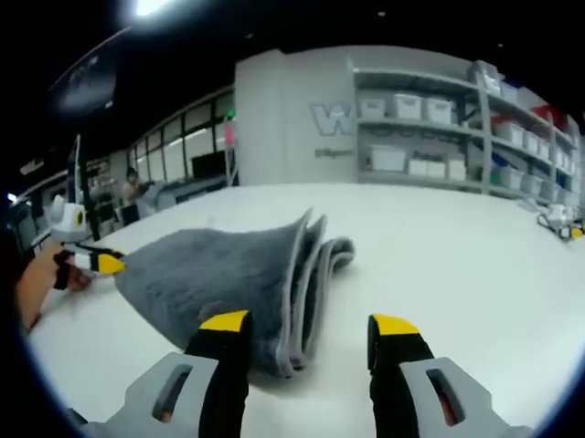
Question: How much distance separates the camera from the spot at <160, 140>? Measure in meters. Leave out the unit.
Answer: 3.7

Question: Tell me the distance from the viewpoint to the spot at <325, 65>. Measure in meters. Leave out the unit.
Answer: 1.9

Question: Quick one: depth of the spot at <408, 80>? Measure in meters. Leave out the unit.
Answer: 1.4

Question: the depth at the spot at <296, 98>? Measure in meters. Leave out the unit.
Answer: 2.2

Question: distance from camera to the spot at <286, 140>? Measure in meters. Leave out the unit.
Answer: 2.4

